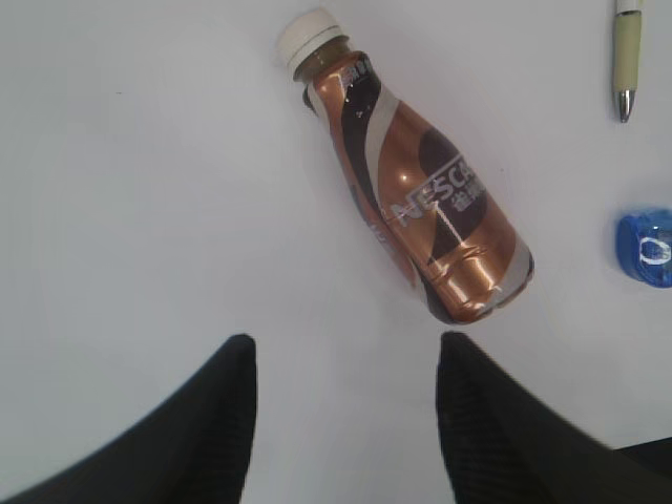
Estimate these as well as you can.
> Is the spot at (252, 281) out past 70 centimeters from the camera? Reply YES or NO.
NO
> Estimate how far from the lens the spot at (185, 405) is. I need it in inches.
About 3.4 inches from the camera.
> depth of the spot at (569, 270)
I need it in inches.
Roughly 11.4 inches.
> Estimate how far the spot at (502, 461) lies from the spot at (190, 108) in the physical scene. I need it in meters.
They're about 0.253 meters apart.
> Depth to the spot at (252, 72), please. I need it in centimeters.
28.0 centimeters from the camera.
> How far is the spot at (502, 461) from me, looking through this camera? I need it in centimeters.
It's 7.8 centimeters away.
